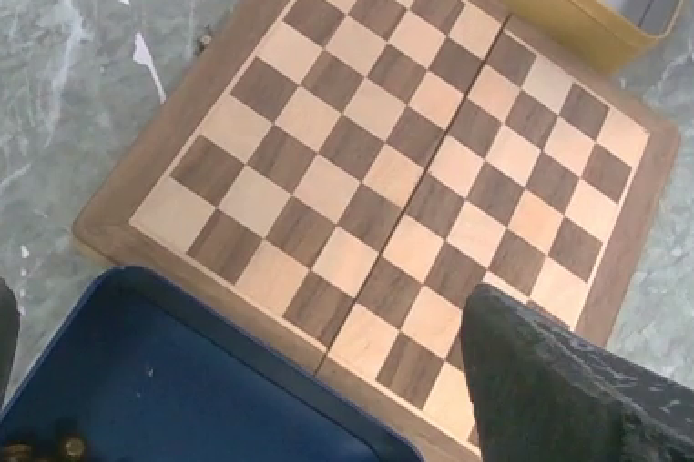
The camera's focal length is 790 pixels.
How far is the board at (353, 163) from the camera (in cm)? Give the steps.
True size ≈ 28.7 cm
Edge pixels: (196, 59), (609, 332)
Size in the image = √((609 - 196)² + (332 - 59)²) = 495 px
Distance from the camera = focal length × true size / size in the image = 790 × 28.7 / 495 = 45.8 cm
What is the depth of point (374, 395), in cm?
40.5
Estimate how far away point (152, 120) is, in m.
0.422
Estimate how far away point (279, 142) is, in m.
0.438
